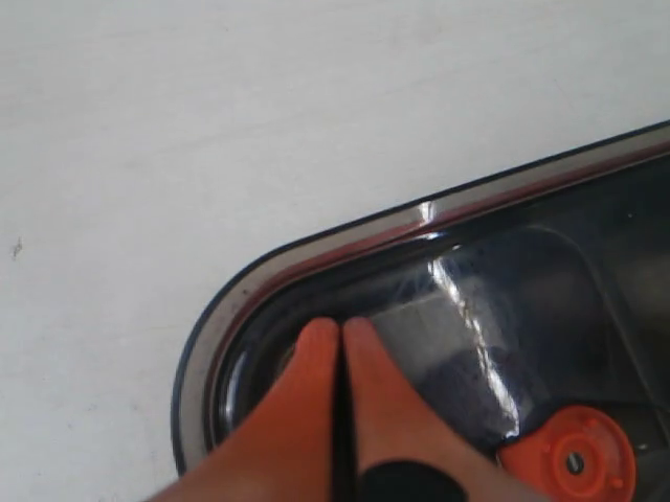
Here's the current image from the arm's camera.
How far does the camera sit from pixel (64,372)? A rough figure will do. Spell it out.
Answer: sixteen centimetres
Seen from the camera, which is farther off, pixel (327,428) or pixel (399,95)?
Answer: pixel (399,95)
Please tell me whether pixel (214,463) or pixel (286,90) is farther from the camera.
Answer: pixel (286,90)
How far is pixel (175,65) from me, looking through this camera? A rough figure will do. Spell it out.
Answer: eighteen centimetres
